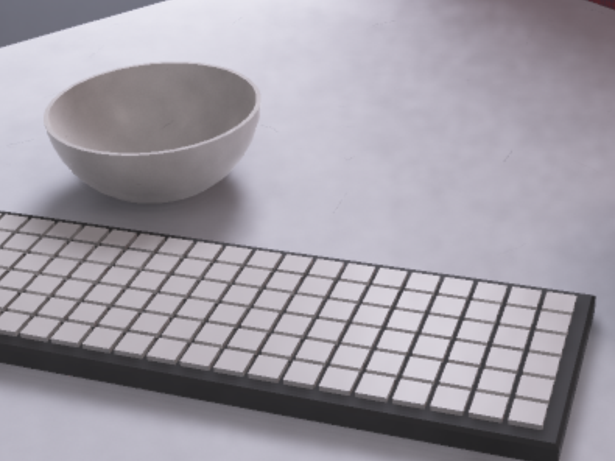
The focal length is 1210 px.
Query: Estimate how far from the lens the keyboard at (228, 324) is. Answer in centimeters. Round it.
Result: 65
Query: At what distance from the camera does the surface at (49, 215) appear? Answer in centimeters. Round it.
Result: 80
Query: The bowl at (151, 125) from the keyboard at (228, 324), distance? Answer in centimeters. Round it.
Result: 26
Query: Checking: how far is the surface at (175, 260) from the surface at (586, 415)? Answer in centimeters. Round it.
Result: 25
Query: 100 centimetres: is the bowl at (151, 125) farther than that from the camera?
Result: Nope
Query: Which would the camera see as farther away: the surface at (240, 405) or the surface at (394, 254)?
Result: surface at (394, 254)
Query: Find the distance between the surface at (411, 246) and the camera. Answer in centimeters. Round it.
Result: 74
